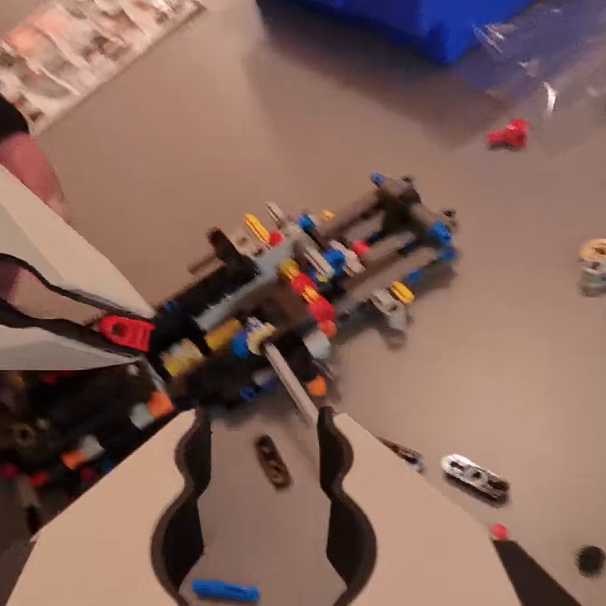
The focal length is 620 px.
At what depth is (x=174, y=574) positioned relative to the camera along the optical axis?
0.092 meters

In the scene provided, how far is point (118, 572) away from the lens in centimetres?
7.9

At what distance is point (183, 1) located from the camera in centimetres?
50.0

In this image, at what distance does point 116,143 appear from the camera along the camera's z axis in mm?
409

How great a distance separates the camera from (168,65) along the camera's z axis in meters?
0.453
